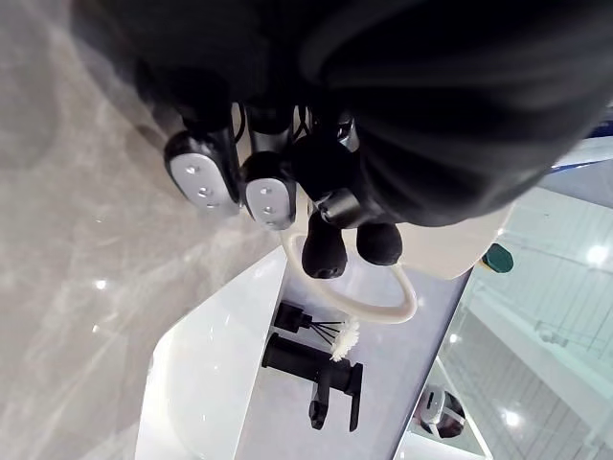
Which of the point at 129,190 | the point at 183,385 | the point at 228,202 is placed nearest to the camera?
the point at 129,190

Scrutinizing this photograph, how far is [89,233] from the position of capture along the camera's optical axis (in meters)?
0.06

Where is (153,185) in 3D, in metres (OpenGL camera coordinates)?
(-0.046, 0.016, -0.081)

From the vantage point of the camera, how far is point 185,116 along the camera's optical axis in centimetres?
7.6

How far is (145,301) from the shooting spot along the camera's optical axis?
9.1 cm

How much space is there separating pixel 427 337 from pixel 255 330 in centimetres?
29.1

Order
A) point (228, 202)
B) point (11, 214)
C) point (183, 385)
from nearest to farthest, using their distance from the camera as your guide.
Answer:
point (11, 214) < point (228, 202) < point (183, 385)

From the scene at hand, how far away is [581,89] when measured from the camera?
41 millimetres

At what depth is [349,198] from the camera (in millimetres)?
82

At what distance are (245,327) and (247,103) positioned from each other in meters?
0.36

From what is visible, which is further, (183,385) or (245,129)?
(183,385)

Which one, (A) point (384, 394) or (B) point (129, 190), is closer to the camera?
(B) point (129, 190)

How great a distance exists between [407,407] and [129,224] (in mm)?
576

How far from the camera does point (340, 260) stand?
0.381ft

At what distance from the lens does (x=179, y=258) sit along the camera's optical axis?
105 millimetres

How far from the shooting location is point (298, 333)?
0.49 metres

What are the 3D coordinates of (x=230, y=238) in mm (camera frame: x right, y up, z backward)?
(-42, 1, -141)

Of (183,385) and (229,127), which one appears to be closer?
(229,127)

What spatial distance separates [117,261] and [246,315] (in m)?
0.34

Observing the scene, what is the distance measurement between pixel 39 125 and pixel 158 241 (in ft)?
0.17

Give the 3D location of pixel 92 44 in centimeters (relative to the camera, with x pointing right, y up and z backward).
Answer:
(-3.9, 3.4, -5.0)

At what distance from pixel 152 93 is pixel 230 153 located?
25 millimetres

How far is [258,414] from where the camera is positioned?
0.53m
